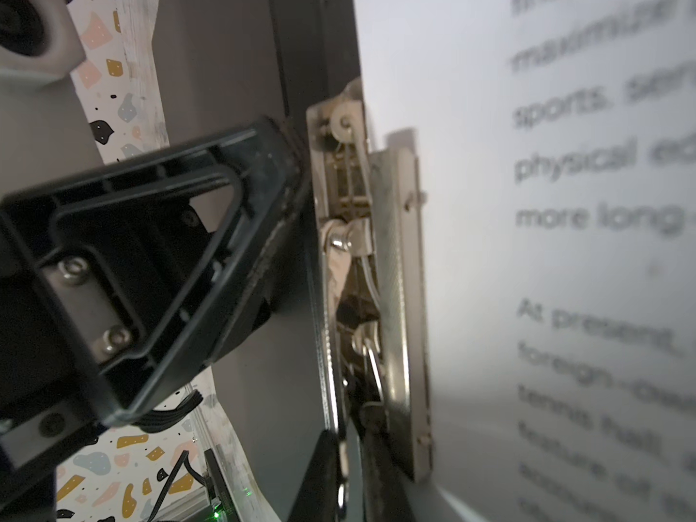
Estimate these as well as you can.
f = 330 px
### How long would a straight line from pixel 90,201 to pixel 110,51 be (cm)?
About 56.7 cm

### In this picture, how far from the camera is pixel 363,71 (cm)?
About 6.9 cm

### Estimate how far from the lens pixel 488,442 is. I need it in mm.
About 65 mm

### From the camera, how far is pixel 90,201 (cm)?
About 8.7 cm

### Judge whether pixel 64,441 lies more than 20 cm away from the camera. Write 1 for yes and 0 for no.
0

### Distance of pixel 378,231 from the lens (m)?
About 0.071 m

